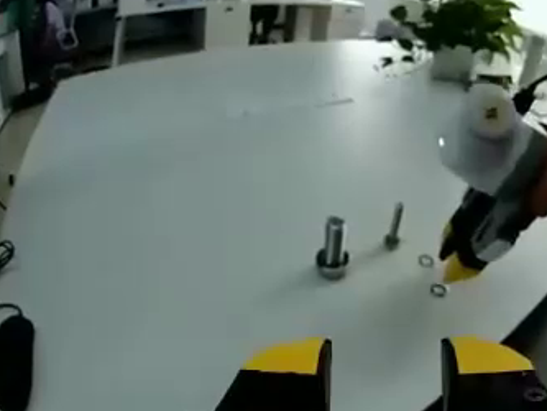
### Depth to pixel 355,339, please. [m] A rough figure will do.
0.30 meters

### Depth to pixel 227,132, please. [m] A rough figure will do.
0.63 meters

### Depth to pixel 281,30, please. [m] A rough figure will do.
4.02 meters

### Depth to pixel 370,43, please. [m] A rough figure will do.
1.34 meters

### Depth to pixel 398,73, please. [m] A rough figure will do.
0.98 meters

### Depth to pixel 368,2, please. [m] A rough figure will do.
3.67 meters

